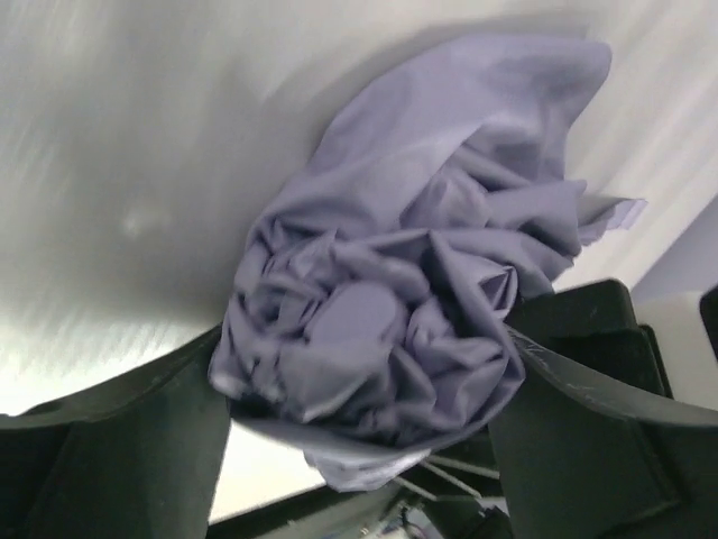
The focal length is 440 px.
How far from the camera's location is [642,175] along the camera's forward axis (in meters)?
0.344

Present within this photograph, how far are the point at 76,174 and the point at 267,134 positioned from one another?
0.046 metres

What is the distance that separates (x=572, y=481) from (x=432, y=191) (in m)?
0.083

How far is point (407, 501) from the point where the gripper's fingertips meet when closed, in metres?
0.431

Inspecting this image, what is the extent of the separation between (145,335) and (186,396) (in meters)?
0.041

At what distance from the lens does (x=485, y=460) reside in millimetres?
160

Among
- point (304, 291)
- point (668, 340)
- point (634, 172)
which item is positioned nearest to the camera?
point (304, 291)

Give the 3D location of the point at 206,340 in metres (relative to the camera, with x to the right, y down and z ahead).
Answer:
(-0.042, 0.018, 0.119)

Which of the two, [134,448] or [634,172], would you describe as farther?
[634,172]

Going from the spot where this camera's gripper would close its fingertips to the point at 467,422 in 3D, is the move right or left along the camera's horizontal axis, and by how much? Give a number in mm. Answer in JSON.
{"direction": "right", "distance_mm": 25}

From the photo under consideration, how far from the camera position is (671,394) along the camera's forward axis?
0.540 feet

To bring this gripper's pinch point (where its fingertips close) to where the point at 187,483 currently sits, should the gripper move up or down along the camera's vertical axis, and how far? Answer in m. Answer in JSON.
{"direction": "down", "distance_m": 0.032}

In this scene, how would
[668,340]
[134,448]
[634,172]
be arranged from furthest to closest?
[634,172] > [668,340] > [134,448]

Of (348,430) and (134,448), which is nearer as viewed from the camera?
(134,448)

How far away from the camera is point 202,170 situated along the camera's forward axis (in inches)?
4.38

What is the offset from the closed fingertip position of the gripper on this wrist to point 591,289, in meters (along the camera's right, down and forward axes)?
(0.092, -0.011, 0.022)

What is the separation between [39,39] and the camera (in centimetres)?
7.7

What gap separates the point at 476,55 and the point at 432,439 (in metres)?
0.108

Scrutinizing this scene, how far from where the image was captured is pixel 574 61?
15.3cm

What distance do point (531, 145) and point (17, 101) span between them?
5.93 inches

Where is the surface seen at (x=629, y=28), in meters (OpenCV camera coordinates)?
(0.123, -0.112, 0.200)

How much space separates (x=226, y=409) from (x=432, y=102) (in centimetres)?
10.6

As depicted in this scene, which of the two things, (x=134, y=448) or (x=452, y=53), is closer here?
(x=134, y=448)

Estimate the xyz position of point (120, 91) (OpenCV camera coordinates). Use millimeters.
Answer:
(-50, -37, 89)

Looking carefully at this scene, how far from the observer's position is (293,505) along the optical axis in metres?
0.313

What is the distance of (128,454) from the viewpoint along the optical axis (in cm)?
7.7

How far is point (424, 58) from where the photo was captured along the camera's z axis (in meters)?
0.123
